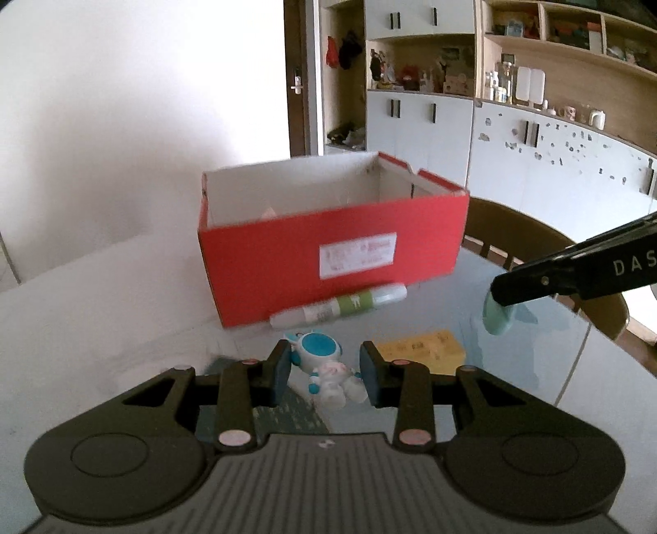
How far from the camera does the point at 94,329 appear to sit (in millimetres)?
271

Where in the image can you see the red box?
[329, 247]

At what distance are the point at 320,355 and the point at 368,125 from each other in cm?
247.0

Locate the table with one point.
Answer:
(103, 312)

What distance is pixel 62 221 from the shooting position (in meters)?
0.782

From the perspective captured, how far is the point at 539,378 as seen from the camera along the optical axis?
0.684 feet

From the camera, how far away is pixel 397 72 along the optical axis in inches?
82.31

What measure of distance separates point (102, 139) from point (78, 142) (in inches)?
3.55

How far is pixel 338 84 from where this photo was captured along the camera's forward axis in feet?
8.352

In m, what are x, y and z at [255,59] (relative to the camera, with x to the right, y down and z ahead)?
(-0.266, -0.814, 0.946)

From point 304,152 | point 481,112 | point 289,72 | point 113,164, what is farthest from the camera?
point 304,152

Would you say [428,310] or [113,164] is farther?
[113,164]

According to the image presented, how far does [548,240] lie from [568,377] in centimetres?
27.0

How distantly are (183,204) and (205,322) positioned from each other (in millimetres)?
940

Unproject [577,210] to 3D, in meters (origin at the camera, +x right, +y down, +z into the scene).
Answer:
(1.372, -0.336, 1.222)

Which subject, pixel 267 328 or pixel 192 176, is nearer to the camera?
pixel 267 328

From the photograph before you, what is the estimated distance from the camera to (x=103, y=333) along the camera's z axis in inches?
10.52

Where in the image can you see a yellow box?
(423,353)

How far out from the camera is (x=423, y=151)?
194.5cm

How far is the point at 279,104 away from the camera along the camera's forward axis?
1.107 metres
